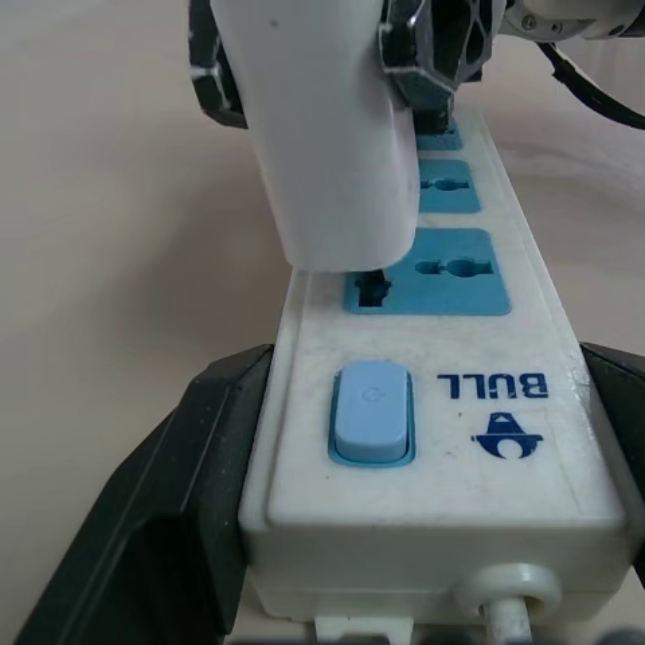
Prompt: Should the camera swing left or right to carry the power strip away from the centre of the view?
Response: left

Prompt: Which way would a fan aimed from the blue switch at the power strip push the air, left or right as seen by the camera?
Response: right

